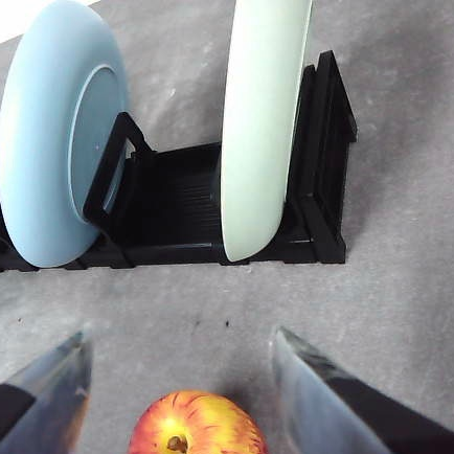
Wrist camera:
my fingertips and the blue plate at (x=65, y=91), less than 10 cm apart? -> no
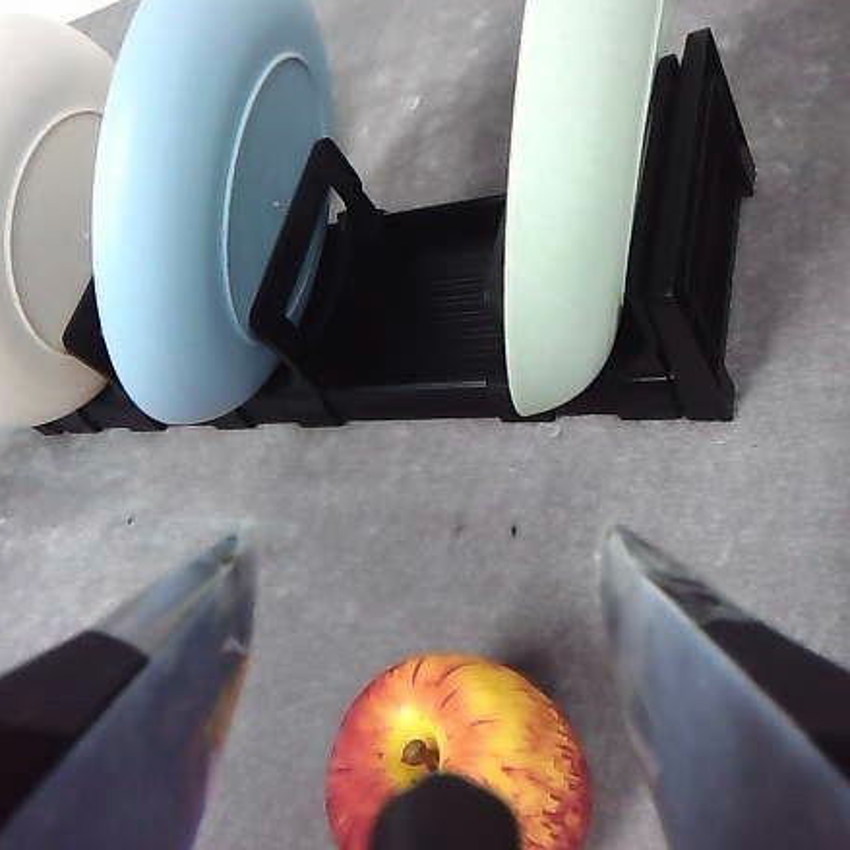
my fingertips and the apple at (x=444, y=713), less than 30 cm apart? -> yes
